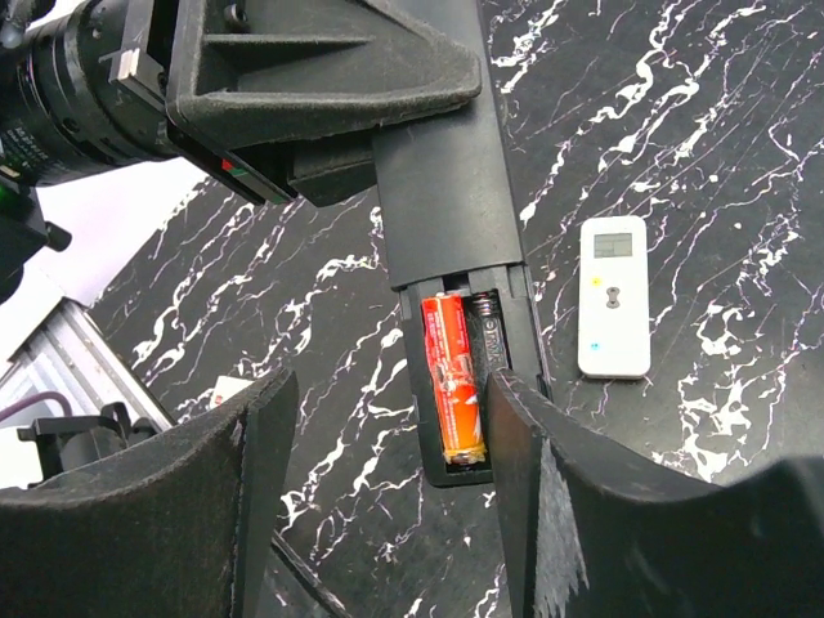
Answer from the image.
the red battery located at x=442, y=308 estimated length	4.2 cm
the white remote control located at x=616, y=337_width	4.9 cm
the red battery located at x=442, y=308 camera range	14.0 cm
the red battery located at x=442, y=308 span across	1.0 cm
